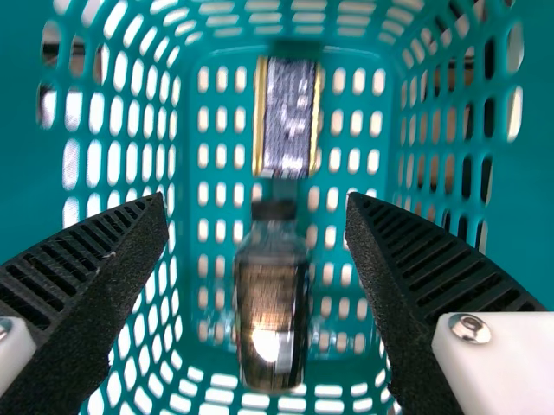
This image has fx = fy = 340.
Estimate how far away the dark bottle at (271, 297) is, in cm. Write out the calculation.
Physical span ~ 16.1 cm
Edges: (271, 201), (271, 392)
Span in the image = 392 - 201 = 191 px
Distance from the camera = focal length * physical span / span in the image = 340 * 16.1 / 191 = 28.7 cm
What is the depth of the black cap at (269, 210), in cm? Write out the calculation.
Physical span ~ 3.7 cm
Edges: (251, 210), (295, 210)
Span in the image = 295 - 251 = 44 px
Distance from the camera = focal length * physical span / span in the image = 340 * 3.7 / 44 = 28.6 cm
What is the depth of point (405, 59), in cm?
27.4
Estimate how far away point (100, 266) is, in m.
0.09
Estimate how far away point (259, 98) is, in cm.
26.3
